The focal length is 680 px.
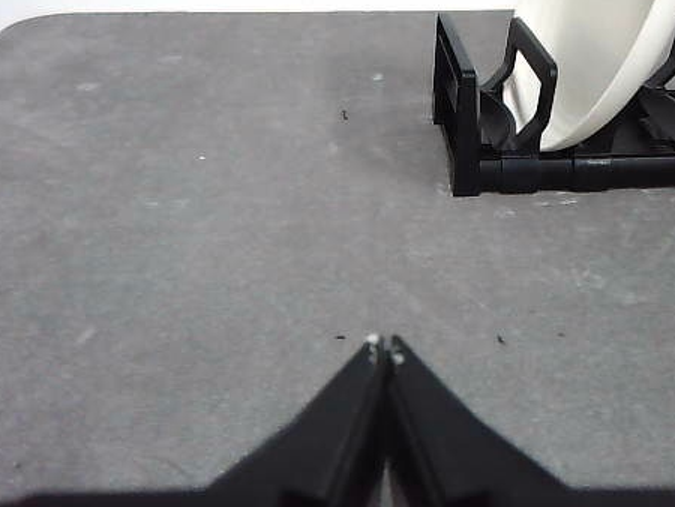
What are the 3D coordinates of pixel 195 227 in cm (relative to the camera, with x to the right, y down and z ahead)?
(-7.9, -1.5, 38.6)

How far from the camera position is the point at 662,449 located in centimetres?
25.6

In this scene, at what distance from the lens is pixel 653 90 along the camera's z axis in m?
0.468

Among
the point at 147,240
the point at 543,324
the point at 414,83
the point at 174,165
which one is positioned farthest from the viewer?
the point at 414,83

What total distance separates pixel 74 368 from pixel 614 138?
0.356 m

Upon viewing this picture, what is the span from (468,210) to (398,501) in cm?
29.8

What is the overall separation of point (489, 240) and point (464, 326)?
72 mm

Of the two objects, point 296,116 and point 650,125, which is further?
point 296,116

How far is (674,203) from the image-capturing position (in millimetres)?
394

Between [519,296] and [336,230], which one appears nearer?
[519,296]

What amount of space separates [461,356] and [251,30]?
47.6cm

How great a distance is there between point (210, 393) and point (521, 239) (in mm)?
185

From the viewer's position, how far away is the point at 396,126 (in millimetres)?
486

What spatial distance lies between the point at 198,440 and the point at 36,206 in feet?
0.688

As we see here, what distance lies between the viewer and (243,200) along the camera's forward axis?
0.409 meters

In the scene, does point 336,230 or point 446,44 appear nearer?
point 336,230

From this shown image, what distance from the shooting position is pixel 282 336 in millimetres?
312

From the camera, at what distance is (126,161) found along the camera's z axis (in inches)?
17.77

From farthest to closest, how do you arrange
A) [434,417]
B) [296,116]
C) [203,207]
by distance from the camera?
1. [296,116]
2. [203,207]
3. [434,417]

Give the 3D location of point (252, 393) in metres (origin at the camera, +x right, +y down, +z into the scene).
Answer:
(-0.034, 0.057, 0.286)

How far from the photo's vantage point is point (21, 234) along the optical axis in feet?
1.264

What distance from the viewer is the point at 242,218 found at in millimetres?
392

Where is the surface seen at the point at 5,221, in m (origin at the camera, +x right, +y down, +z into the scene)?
(-0.185, -0.019, 0.397)
